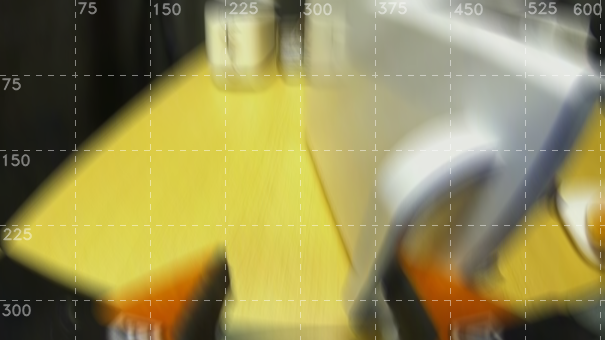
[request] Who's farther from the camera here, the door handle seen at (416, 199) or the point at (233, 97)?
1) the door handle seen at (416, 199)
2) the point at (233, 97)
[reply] 2
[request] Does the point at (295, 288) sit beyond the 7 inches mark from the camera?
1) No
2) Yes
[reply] 2
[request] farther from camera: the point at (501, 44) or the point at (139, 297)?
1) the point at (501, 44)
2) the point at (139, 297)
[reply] 2
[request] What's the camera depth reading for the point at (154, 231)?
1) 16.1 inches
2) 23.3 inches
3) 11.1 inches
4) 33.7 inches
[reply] 3
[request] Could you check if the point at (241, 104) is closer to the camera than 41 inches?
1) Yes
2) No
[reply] 1
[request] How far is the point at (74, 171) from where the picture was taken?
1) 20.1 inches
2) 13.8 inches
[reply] 2
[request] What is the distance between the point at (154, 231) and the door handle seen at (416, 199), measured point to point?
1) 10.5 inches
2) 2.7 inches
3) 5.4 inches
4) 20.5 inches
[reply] 1
